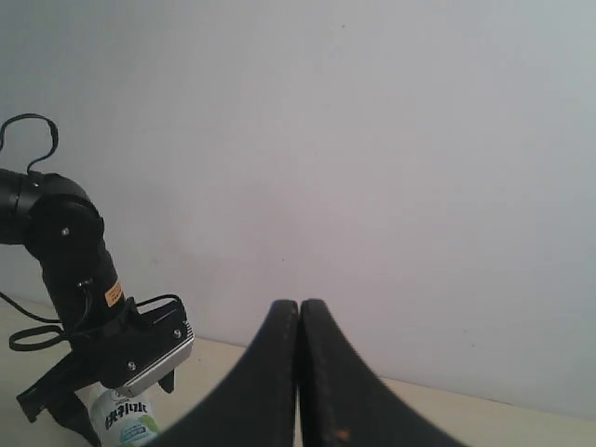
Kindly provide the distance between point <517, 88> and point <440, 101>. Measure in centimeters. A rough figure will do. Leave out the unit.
9
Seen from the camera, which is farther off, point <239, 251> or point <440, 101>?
point <239, 251>
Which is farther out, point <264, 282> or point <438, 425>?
point <264, 282>
